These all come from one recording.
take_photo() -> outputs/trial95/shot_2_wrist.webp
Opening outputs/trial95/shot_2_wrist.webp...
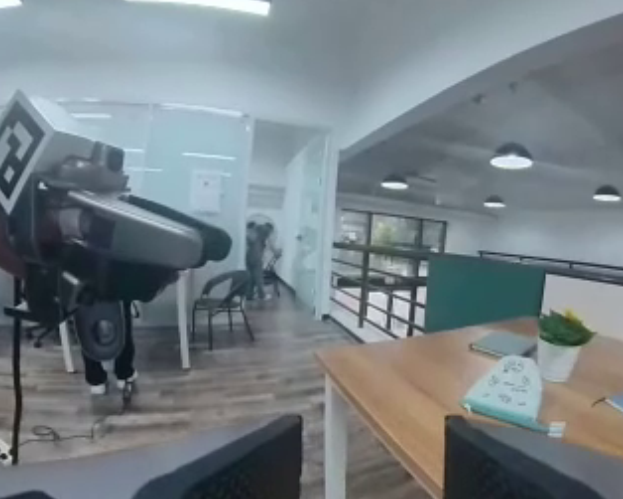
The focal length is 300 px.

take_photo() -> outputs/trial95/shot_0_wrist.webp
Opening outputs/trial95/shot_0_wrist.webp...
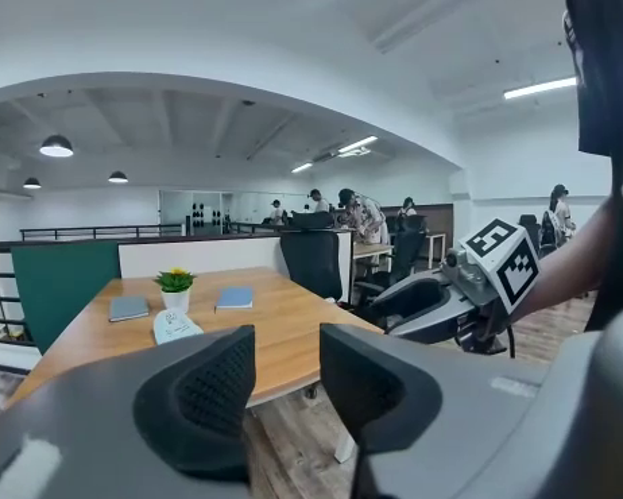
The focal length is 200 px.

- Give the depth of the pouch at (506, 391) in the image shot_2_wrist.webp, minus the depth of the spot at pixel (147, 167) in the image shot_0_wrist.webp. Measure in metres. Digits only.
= -3.46
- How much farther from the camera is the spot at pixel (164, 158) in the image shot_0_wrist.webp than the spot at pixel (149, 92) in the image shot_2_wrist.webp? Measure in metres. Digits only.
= 1.16
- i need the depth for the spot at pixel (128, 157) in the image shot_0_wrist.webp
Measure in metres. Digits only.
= 3.60
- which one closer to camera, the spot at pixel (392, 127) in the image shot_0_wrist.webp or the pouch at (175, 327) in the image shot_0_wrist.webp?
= pouch at (175, 327) in the image shot_0_wrist.webp
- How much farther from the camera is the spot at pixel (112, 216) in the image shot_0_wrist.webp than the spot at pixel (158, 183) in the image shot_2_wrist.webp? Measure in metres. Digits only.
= 0.68
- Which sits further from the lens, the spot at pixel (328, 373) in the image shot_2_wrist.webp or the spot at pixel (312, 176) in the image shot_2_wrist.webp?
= spot at pixel (312, 176) in the image shot_2_wrist.webp
